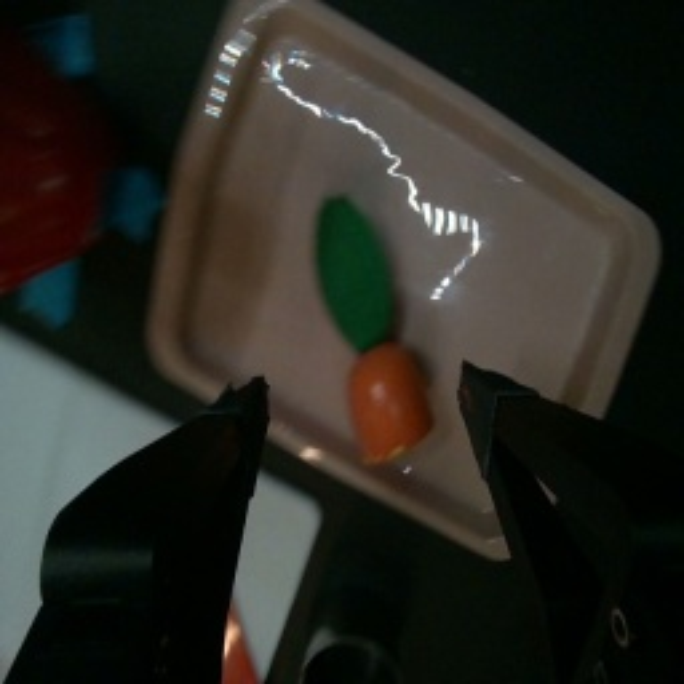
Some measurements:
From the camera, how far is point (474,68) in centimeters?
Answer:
18.7 cm.
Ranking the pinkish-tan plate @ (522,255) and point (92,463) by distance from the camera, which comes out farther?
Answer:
Point (92,463).
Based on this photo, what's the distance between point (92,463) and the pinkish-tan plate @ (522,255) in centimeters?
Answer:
24.0 cm.
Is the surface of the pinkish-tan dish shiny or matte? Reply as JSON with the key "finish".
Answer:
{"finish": "shiny"}
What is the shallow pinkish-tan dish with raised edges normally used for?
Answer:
Holding or serving food
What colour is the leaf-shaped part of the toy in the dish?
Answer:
The leaf-shaped part is green.
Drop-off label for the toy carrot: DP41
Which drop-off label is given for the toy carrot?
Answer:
The drop-off label for the toy carrot is DP41.
